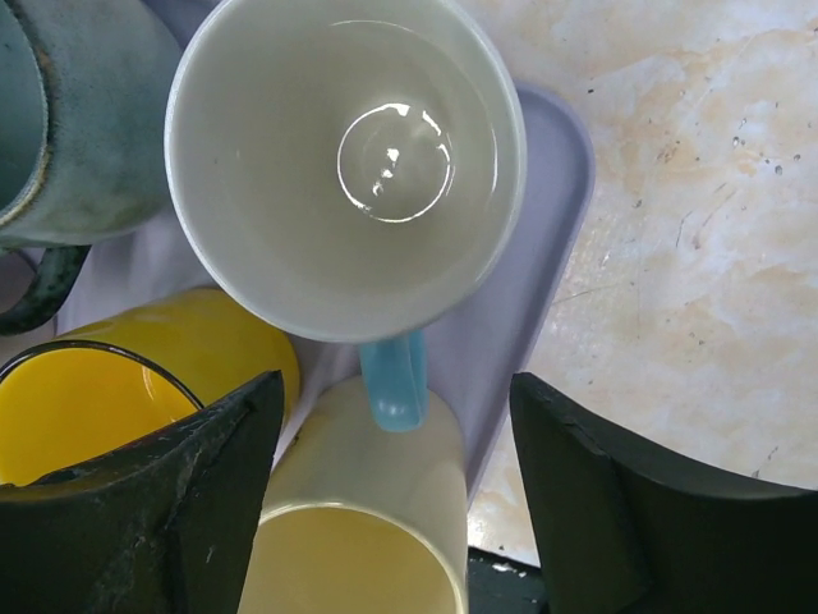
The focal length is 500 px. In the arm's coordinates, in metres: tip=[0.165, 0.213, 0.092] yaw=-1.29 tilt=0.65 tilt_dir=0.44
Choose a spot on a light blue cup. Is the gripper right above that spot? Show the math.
Light blue cup: pixel (345, 137)
Where the gripper would land: (396, 379)
Error right in the picture ≈ -0.029 m
Error up in the picture ≈ 0.075 m
Picture right, in the arm's axes = (cos(yaw), sin(yaw)) = (cos(-1.29), sin(-1.29)) = (0.277, -0.961)
Picture up, in the arm's axes = (-sin(yaw), cos(yaw)) = (0.961, 0.277)
Move = error right * picture right + error up * picture up = -0.029 * (0.277, -0.961) + 0.075 * (0.961, 0.277) = (0.064, 0.049) m
Target = tip + move = (0.165, 0.213) + (0.064, 0.049) = (0.229, 0.262) m
Length of the move = sqrt(0.064^2 + 0.049^2) = 0.081 m
Lined up (within 0.02 m)? 0.081 >= 0.02, so no
